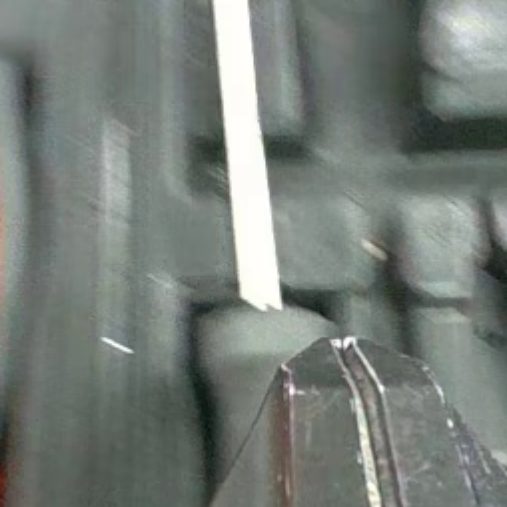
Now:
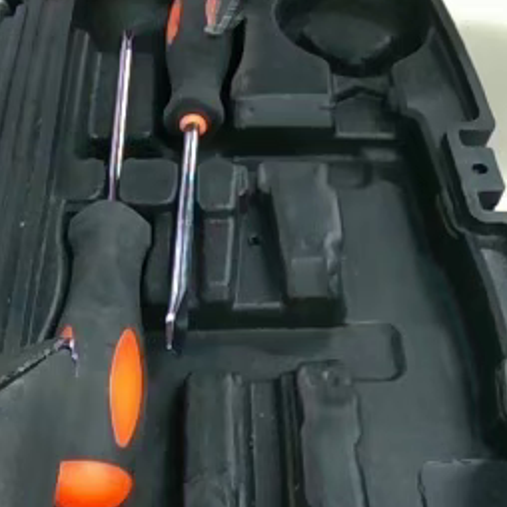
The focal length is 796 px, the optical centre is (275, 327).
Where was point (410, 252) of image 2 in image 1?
out of view
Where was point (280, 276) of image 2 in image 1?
out of view
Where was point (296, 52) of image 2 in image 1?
out of view
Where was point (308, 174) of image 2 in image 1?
out of view
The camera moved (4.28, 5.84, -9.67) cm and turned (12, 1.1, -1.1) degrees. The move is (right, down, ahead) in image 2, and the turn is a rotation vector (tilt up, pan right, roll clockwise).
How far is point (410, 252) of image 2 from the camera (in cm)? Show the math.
Match in image 1: out of view, so can't triangulate
Estimated depth ~ 24.9 cm
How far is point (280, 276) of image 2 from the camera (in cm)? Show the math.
Match in image 1: out of view, so can't triangulate
Estimated depth ~ 22.7 cm
